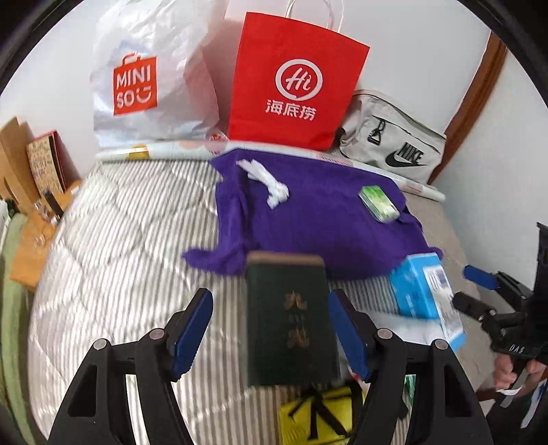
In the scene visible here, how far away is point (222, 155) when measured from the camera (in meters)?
0.31

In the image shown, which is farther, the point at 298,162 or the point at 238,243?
the point at 298,162

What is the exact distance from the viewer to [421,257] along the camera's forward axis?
0.24m

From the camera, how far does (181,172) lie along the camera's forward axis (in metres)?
0.32

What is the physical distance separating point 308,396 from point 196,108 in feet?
1.39

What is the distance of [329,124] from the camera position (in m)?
0.38

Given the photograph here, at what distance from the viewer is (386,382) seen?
4.8 centimetres

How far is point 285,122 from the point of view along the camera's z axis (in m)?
0.37

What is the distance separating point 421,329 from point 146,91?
48.1cm

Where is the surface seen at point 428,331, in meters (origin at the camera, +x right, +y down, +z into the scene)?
(0.176, 0.105, 0.168)

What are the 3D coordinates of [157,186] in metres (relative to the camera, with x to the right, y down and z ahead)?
(-0.179, -0.080, 0.290)

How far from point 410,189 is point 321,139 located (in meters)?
0.26

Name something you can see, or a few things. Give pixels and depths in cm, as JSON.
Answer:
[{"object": "grey Nike bag", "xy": [393, 144], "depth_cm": 38.6}, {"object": "knotted white tissue", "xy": [270, 185], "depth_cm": 30.9}, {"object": "purple cloth", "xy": [308, 219], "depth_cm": 31.0}, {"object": "green tissue pack", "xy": [378, 202], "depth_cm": 33.9}, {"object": "white Miniso bag", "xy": [150, 75], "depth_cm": 20.1}, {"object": "red paper bag", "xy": [291, 81], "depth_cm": 29.8}]

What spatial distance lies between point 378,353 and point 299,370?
93mm

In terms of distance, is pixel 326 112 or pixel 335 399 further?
pixel 326 112

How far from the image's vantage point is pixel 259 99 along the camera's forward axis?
32.6 cm

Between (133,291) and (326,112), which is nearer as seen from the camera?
(133,291)

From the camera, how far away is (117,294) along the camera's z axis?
18.8 centimetres
